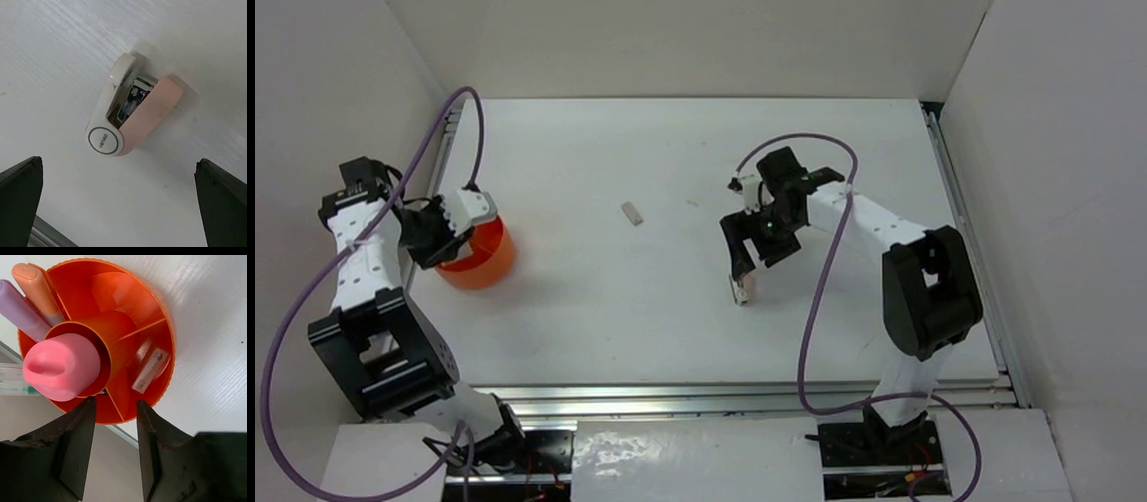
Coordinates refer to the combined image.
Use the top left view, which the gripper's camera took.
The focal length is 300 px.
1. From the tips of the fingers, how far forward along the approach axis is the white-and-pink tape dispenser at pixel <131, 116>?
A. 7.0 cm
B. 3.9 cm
B
